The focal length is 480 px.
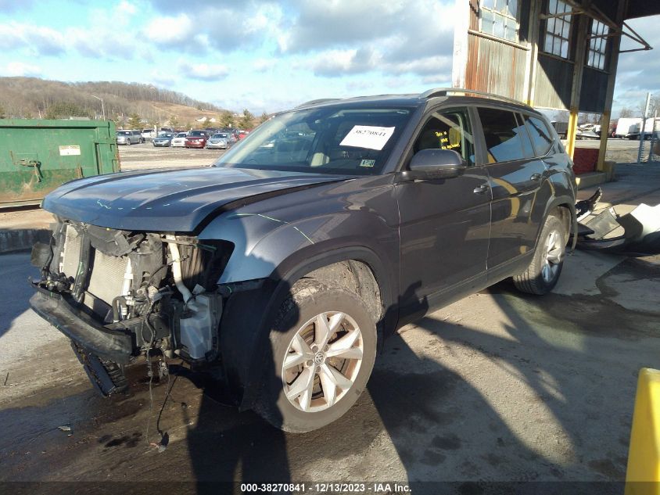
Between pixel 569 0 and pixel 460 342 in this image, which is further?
pixel 569 0

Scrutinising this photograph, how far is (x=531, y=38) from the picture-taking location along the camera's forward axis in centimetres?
1186

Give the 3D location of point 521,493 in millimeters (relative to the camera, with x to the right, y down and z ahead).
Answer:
(919, 1179, 2313)

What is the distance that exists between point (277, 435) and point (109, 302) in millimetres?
1247

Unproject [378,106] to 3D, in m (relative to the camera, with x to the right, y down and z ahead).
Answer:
(0.37, -1.06, 3.65)

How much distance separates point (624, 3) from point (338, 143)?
16077mm

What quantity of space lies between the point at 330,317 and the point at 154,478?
120cm

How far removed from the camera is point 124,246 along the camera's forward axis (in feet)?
8.42

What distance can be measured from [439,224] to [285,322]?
1.40 meters

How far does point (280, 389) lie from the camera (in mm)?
2521

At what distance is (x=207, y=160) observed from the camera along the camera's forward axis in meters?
24.9

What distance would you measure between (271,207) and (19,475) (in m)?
1.89

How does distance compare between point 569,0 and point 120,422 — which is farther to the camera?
point 569,0

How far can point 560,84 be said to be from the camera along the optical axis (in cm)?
1389

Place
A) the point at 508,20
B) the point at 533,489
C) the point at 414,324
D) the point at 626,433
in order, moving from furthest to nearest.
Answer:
the point at 508,20, the point at 414,324, the point at 626,433, the point at 533,489

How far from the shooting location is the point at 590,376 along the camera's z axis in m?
3.42

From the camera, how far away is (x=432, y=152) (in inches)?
122

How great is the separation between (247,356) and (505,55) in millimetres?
10826

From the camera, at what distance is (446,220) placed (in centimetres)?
336

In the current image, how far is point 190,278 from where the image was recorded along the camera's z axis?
266cm

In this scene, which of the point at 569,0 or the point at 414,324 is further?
the point at 569,0

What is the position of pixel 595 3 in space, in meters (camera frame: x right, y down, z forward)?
(7.83, -7.19, 14.25)

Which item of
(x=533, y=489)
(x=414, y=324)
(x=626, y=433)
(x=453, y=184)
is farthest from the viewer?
(x=414, y=324)
